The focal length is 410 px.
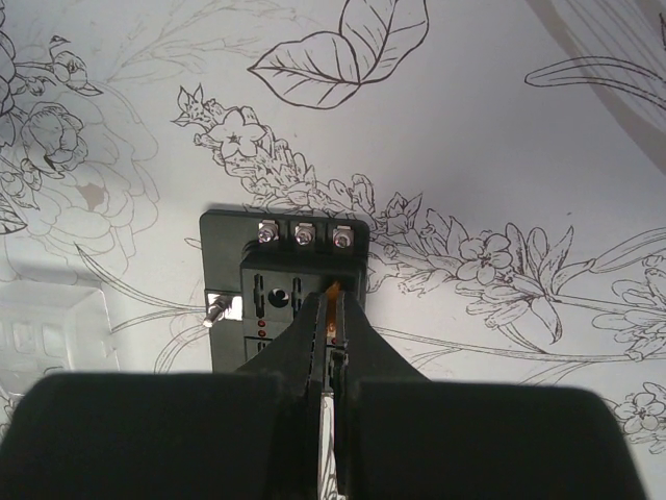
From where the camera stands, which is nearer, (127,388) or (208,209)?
(127,388)

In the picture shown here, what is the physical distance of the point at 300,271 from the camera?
15.6 centimetres

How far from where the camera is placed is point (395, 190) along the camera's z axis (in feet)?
0.514

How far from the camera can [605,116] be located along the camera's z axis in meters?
0.137

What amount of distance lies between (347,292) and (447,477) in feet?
0.372

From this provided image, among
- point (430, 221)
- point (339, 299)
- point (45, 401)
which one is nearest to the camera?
point (45, 401)

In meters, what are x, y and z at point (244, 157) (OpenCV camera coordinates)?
(-0.036, -0.037, 0.161)

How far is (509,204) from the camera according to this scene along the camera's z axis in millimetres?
152

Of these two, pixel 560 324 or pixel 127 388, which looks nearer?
pixel 127 388

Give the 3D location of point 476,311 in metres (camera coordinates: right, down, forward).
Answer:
(0.058, 0.025, 0.170)

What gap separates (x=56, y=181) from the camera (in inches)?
6.98

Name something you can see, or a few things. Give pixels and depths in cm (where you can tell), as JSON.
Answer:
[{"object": "clear plastic cover", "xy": [47, 328]}, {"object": "small orange fuse", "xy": [331, 297], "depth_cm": 13.7}, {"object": "fuse box", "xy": [282, 261], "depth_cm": 16.0}]

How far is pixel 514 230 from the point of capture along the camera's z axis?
15.6 centimetres

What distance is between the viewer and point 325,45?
0.466 ft

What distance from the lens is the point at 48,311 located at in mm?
181

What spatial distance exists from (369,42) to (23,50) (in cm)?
13.5

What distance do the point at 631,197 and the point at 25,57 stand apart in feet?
0.772

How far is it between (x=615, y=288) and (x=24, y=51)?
248 mm
